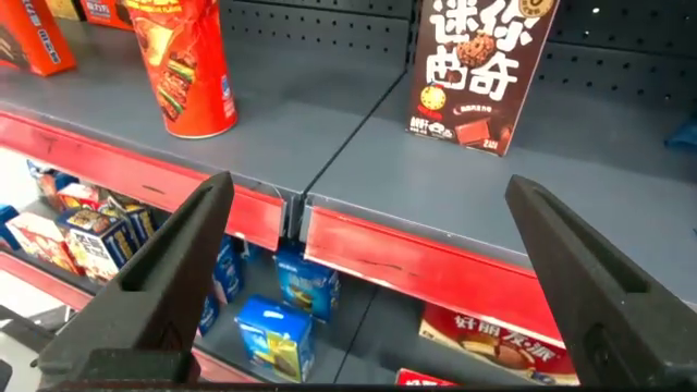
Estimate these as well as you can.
Question: Depth estimate for the spot at [75, 196], please.
A. 66.0 centimetres
B. 128.7 centimetres
Answer: A.

Question: So is the spot at [235, 145] further from the camera than 20 centimetres, would you say?
A. No
B. Yes
Answer: B.

Question: Along the viewing direction, how far away is the spot at [232, 71]?
A. 22.0 centimetres
B. 44.0 centimetres
Answer: B.

Question: Please tell me the depth of the spot at [665, 228] as seen from the camera.
A. 24.5 centimetres
B. 15.2 centimetres
C. 9.4 centimetres
Answer: A.

Question: Depth check: which is nearer the camera, the spot at [526, 143] or the spot at [359, 338]?
A. the spot at [526, 143]
B. the spot at [359, 338]
Answer: A.

Question: Tell me the distance from the viewpoint to the spot at [475, 353].
A. 123.0 centimetres
B. 58.2 centimetres
Answer: B.

